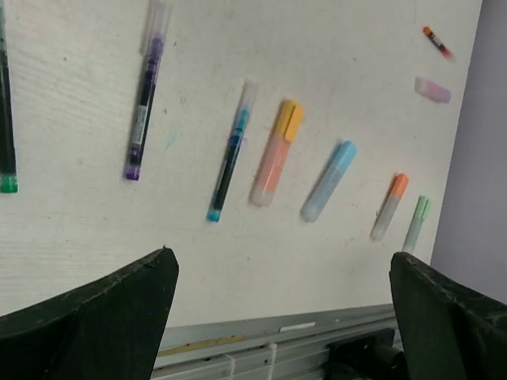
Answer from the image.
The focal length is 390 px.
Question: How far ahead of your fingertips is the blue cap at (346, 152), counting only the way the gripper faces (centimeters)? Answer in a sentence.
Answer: Moving straight along its axis, the tool tip reaches the level of the blue cap at (346, 152) after 30.1 cm.

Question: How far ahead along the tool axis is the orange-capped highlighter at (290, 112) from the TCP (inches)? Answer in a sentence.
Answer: In the gripper's forward direction, the gap from the tips to the orange-capped highlighter at (290, 112) measures 10.5 in.

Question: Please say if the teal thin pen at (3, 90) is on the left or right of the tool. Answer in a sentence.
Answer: Measured against the claw, the teal thin pen at (3, 90) lies left.

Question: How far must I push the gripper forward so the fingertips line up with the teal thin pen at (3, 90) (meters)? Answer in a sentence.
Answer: In the gripper's forward direction, the gap from the tips to the teal thin pen at (3, 90) measures 0.125 m.

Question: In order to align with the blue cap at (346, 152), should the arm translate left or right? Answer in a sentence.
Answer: From the hand's current position, the blue cap at (346, 152) is to the right.

